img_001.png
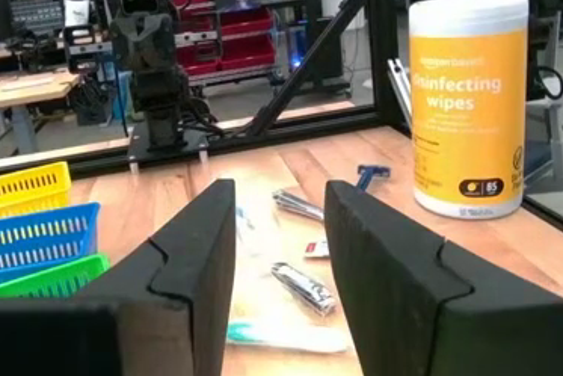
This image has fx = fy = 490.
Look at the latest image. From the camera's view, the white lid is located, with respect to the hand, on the right.
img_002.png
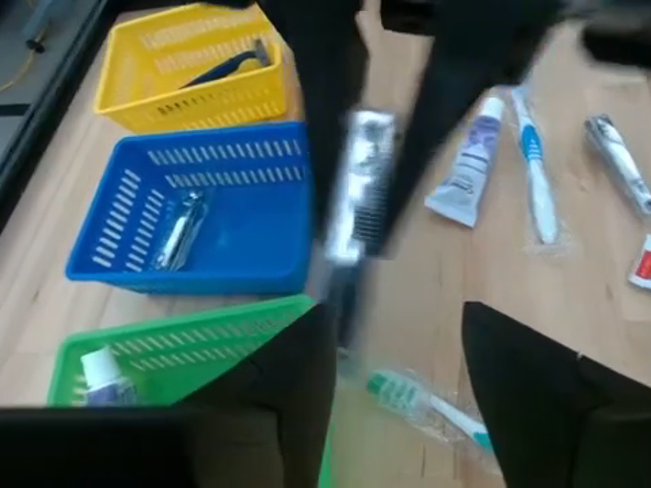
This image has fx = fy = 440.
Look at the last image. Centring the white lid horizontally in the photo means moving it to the right.
